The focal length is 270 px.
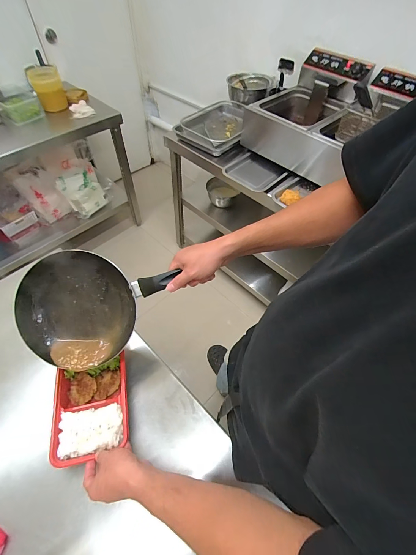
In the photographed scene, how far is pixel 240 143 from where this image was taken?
115.1 cm

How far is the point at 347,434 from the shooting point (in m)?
0.193

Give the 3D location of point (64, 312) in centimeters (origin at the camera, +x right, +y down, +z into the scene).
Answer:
(-28.7, 6.9, 54.1)

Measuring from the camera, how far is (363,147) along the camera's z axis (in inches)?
14.31

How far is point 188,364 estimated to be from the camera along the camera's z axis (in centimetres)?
135.9

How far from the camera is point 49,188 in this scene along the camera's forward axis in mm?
1592

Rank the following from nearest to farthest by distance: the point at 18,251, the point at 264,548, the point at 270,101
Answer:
the point at 264,548, the point at 270,101, the point at 18,251

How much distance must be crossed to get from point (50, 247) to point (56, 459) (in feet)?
4.356

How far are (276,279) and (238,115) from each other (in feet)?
2.838

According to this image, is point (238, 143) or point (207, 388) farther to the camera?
point (207, 388)

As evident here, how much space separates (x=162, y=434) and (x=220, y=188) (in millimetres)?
1210

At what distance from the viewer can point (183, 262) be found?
484mm

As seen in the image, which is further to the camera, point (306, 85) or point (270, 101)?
point (306, 85)

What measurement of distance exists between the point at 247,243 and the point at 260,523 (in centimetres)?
36.5

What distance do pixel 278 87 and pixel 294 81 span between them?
0.076 m

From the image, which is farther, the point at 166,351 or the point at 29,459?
the point at 166,351

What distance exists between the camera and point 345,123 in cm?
98.2

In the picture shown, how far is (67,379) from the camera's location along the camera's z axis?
1.877 feet

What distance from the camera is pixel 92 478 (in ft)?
1.430

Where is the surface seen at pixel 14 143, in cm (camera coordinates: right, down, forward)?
(-91.5, -63.4, 128.2)

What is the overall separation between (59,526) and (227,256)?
1.804 feet

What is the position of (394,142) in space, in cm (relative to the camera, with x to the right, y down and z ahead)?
(23.0, -16.6, 33.2)

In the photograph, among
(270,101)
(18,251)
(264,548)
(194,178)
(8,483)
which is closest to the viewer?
(264,548)
